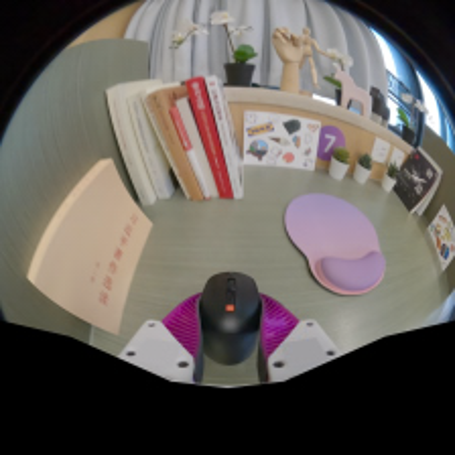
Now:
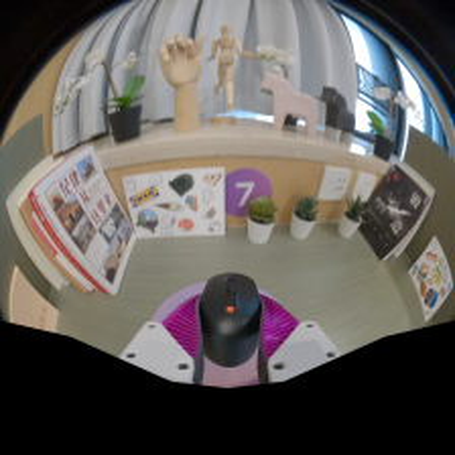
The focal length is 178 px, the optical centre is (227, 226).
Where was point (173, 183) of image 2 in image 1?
[286, 124]
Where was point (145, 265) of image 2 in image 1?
[260, 181]
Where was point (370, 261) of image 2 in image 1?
[402, 212]
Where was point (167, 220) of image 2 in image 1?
[275, 151]
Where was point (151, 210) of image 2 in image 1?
[264, 141]
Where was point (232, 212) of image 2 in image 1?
[319, 155]
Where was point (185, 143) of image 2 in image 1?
[300, 99]
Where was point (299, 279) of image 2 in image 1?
[367, 204]
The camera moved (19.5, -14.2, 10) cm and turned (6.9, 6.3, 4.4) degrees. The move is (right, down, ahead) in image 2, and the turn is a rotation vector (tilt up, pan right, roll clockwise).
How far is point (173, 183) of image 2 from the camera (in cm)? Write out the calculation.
Match in image 1: (286, 124)
Lens distortion: too large to triangulate
Depth by eye ≈ 33.3 cm
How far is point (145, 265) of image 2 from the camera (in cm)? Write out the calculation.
Match in image 1: (260, 181)
Lens distortion: too large to triangulate
Depth by eye ≈ 33.3 cm
